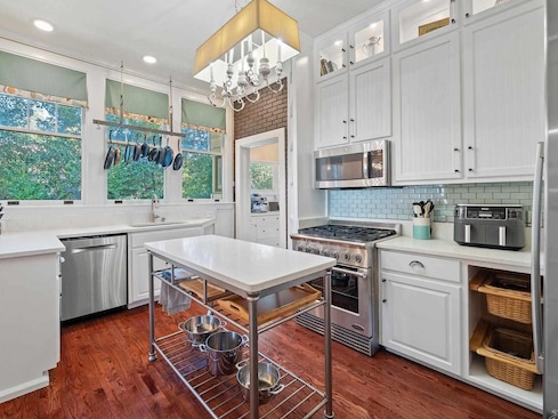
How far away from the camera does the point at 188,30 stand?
2622mm

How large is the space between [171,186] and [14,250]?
230 centimetres

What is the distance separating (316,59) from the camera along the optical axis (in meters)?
3.05

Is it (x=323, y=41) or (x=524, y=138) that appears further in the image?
(x=323, y=41)

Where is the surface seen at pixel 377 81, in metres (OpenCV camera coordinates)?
(0.86, -1.15, 2.60)

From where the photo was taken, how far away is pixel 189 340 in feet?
6.98

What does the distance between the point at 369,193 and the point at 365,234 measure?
62cm

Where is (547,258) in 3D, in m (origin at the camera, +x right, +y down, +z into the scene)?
(0.70, 0.13, 0.83)

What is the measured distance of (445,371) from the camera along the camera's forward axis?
2075 millimetres

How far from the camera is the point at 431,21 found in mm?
2486

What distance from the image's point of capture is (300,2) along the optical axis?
2390 millimetres

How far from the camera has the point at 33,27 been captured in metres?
2.39

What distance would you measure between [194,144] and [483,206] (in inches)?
138

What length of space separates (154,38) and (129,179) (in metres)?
1.71

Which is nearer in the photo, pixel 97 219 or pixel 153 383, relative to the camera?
pixel 153 383

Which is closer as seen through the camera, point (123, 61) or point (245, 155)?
point (123, 61)

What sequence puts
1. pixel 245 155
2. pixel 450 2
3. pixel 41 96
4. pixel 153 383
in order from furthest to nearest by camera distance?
pixel 245 155 → pixel 41 96 → pixel 450 2 → pixel 153 383

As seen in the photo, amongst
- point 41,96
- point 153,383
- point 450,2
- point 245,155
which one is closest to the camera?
point 153,383

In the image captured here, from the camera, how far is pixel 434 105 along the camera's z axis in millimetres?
2338

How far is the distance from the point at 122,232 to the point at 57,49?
2130mm

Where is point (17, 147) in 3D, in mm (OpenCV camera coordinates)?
(-2767, -652, 2631)

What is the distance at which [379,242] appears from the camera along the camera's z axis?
7.72ft

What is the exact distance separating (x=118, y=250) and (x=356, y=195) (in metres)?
2.60
